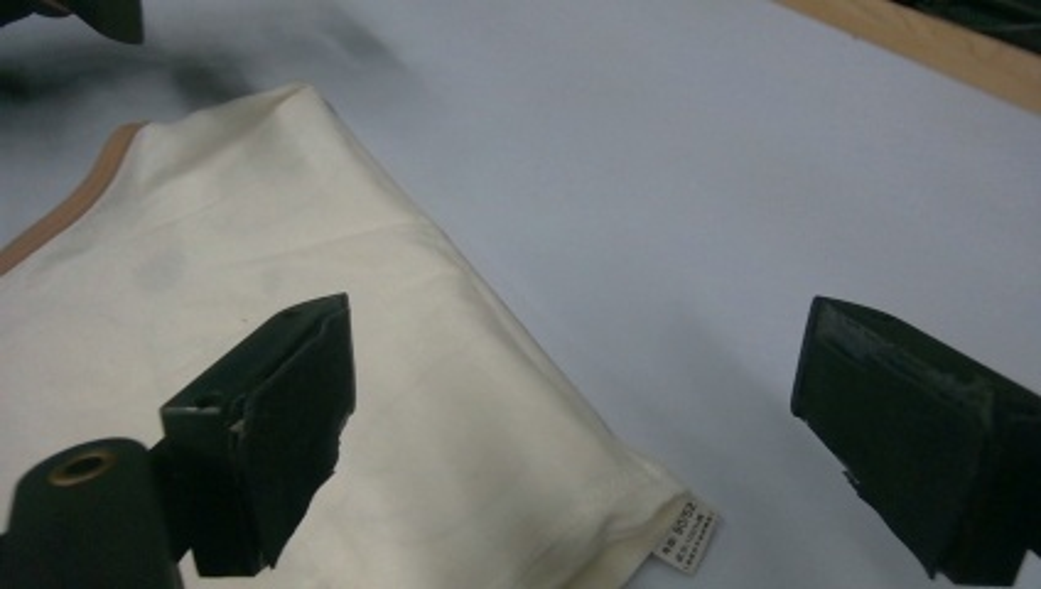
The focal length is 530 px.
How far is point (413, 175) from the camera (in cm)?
24.9
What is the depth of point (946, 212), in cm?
21.8
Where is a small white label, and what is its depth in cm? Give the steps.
Pixel: (688, 538)
Opposite edges: (674, 526), (707, 546)
Size in pixels = √((707 - 674)² + (546 - 526)²) = 39 px
Actual size ≈ 1.0 cm
Depth = focal length · actual size / size in pixels = 530 · 1.0 / 39 = 13.6 cm
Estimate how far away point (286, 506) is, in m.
0.069
